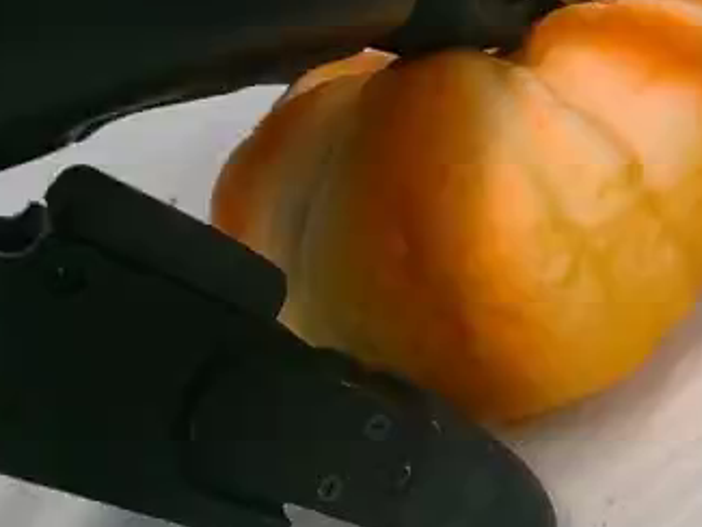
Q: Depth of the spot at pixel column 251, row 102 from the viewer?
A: approx. 26.5 centimeters
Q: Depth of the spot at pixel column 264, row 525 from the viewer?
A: approx. 9.7 centimeters
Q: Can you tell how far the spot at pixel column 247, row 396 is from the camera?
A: approx. 9.4 centimeters
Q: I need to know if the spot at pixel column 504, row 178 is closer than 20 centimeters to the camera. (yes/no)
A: yes
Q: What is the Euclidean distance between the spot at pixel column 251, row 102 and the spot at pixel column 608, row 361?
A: approx. 16.6 centimeters
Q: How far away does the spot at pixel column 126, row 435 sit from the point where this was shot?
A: approx. 8.9 centimeters
